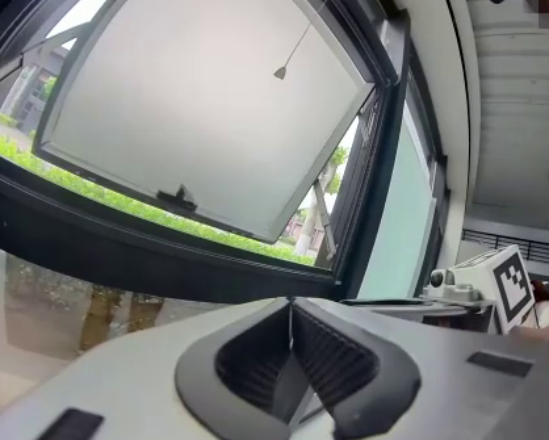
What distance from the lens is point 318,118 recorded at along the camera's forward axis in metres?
0.653

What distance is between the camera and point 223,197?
0.636 metres

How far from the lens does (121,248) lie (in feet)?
0.716

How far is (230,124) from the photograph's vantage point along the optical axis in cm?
53.0

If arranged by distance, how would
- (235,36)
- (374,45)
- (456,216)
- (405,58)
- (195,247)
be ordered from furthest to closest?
(456,216), (405,58), (374,45), (235,36), (195,247)

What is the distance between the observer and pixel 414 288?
1.637 m

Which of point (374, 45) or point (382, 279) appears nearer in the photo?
point (374, 45)

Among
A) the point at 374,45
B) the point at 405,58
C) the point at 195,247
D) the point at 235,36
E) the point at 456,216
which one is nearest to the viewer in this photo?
the point at 195,247

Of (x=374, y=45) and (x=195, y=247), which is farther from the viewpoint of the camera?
(x=374, y=45)

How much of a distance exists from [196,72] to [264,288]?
544mm

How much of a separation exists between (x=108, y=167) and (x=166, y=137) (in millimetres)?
173

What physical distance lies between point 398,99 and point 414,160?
2.405 feet

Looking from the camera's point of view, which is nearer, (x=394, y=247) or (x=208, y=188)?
(x=208, y=188)

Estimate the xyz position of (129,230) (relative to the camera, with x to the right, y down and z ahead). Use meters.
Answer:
(-0.184, 0.016, 0.225)

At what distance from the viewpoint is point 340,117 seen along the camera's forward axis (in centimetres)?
69.2

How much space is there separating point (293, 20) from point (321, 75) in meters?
0.204

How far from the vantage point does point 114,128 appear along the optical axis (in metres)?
0.396

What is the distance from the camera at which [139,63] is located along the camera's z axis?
1.140 feet

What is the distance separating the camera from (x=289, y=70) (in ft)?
1.700

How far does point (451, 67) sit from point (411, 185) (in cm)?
92.0

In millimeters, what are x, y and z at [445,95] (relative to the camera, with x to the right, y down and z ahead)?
(1347, -973, 1066)

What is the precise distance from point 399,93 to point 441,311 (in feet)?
2.647

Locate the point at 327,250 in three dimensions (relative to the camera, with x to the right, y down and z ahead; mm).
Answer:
(169, 98, 618)
